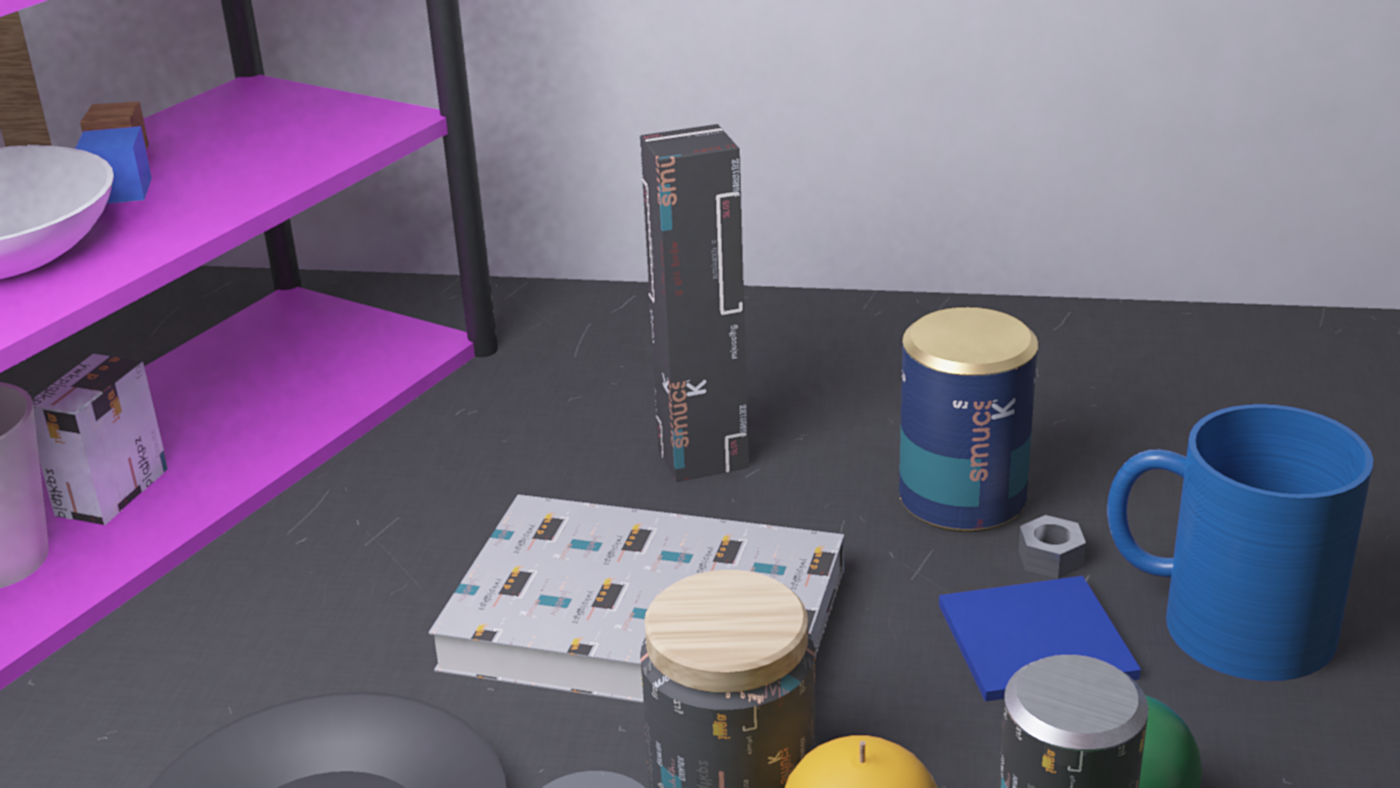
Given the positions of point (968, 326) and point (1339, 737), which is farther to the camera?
point (968, 326)

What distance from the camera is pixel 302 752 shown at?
800 mm

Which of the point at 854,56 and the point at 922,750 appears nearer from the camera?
the point at 922,750

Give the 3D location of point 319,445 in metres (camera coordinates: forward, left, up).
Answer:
(1.041, 0.237, -0.032)

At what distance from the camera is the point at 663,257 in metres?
0.933

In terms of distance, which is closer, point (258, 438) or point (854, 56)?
point (258, 438)

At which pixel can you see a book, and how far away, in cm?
(600,586), 87.9 cm

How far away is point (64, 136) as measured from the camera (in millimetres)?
1313

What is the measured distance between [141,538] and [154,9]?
47.6 cm

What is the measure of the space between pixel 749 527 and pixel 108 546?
1.205 feet

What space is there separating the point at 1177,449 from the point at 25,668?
67.0 cm

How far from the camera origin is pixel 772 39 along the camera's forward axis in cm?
118.2

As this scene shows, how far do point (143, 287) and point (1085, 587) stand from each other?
0.526 meters

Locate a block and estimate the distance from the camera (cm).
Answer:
(121,161), 95.6 cm

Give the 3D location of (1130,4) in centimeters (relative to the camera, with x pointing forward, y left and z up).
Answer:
(113.1, -29.2, 26.4)

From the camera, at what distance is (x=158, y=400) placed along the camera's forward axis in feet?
3.602

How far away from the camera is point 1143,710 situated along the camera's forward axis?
2.040 ft

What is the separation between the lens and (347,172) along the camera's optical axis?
1.001m

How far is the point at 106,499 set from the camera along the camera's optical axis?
970 mm
